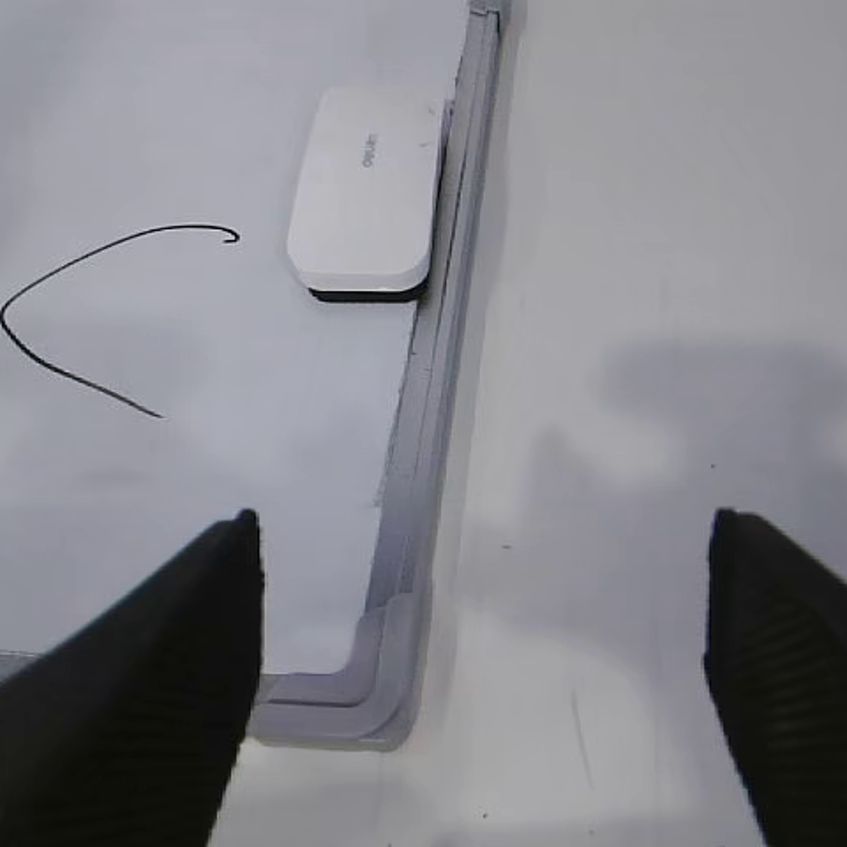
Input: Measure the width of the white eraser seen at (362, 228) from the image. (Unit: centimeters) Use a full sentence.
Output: The white eraser seen at (362, 228) is roughly 6.1 cm across.
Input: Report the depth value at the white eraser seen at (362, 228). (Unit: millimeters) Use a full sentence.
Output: The camera sees the white eraser seen at (362, 228) at a depth of 371 mm.
